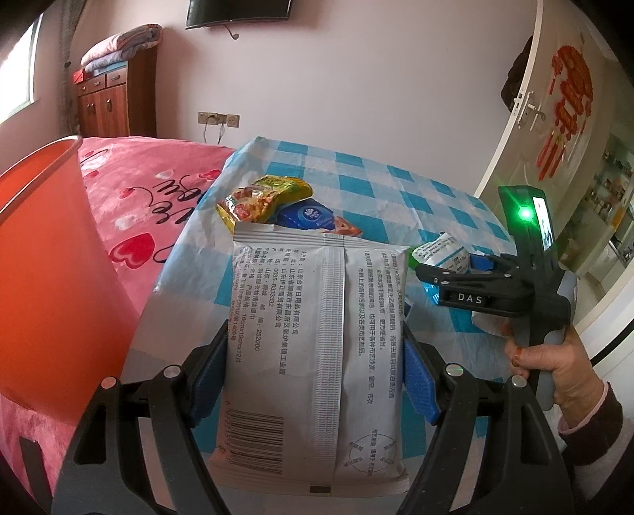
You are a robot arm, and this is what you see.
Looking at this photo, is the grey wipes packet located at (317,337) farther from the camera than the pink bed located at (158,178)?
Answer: Nope.
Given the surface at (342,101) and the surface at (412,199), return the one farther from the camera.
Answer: surface at (342,101)
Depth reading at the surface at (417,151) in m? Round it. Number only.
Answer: 1.3
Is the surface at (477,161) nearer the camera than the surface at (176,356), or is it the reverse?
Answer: surface at (176,356)
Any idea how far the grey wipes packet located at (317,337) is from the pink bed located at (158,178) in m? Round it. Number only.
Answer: 0.6
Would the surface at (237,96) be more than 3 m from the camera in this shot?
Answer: Nope.
